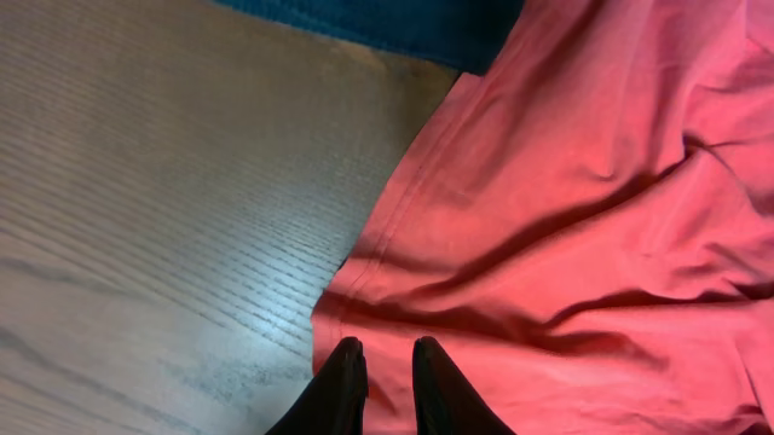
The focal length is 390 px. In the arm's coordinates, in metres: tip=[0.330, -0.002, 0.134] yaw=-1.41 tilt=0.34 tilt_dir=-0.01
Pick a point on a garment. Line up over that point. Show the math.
Garment: pixel (565, 245)
Spot straight below the gripper: (374, 244)
Offset right in the picture ≈ 0.117 m
Offset up in the picture ≈ -0.001 m
Picture right, in the arm's axes = (cos(yaw), sin(yaw)) = (cos(-1.41), sin(-1.41)) = (0.160, -0.987)
Picture up, in the arm's axes = (-sin(yaw), cos(yaw)) = (0.987, 0.160)
Move = offset right × picture right + offset up × picture up = 0.117 × (0.160, -0.987) + (-0.001) × (0.987, 0.160) = (0.018, -0.116) m
New position = tip + move = (0.330, -0.002) + (0.018, -0.116) = (0.348, -0.118) m
Distance to move = √(0.018² + (-0.116)²) = 0.117 m
Already lined up (within 0.02 m)? 0.117 ≥ 0.02, so no
